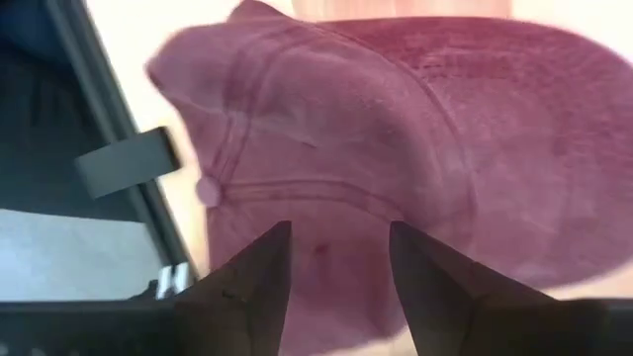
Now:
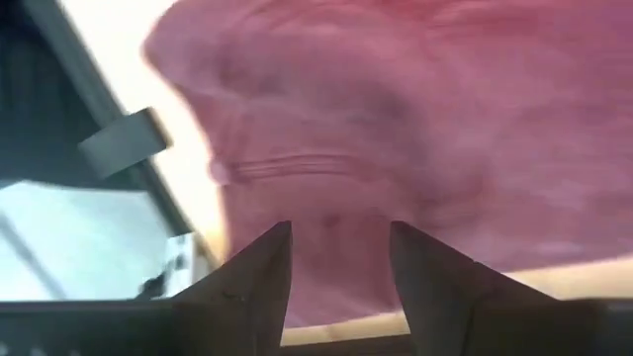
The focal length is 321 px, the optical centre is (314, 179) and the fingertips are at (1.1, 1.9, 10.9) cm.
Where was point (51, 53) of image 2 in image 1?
[64, 60]
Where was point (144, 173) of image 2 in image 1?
[146, 194]
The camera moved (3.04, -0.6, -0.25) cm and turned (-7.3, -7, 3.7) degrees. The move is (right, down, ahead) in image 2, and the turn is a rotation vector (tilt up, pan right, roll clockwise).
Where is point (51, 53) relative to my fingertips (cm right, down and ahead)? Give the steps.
Same point in image 1: (64, 60)
Lens distortion: small
Without the rotation = (64, 60) rotated by (7.3, 7, -3.7) degrees = (103, 39)
Shift in x = 103 − 51 = 52 px
Pixels from centre = 103 − 314 = -211 px
Depth = (focal length × move right − pixels from centre × move ahead) / shift = (321 × 3.04 − (-211) × (-0.25)) / 52 = (975.84 − 52.75) / 52 = 923.09 / 52 = 17.8 cm
Right of the camera ≈ -14.8 cm
Down from the camera ≈ -7.1 cm
Offset = (right, down, depth) − fingertips = (-14.8, -7.1, 17.8) − (1.1, 1.9, 10.9) = (-15.9, -9.0, 6.9) cm
Would closing now pinch that exact spot? no
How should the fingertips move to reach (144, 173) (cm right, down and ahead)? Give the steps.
Same point in image 1: (146, 194)
Lens distortion: small
Without the rotation = (146, 194) rotated by (7.3, 7, -3.7) degrees = (193, 162)
Shift in x = 193 − 144 = 49 px
Pixels from centre = 193 − 314 = -121 px
Depth = (focal length × move right − pixels from centre × move ahead) / shift = (321 × 3.04 − (-121) × (-0.25)) / 49 = (975.84 − 30.25) / 49 = 945.59 / 49 = 19.3 cm
Right of the camera = (x − centre x) × depth / focal length = (144 − 314) × 19.3 / 321 = -10.2 cm
Down from the camera = (y − centre y) × depth / focal length = (173 − 179) × 19.3 / 321 = -0.4 cm
Offset = (right, down, depth) − fingertips = (-10.2, -0.4, 19.3) − (1.1, 1.9, 10.9) = (-11.3, -2.3, 8.4) cm
Would closing now pinch that exact spot? no
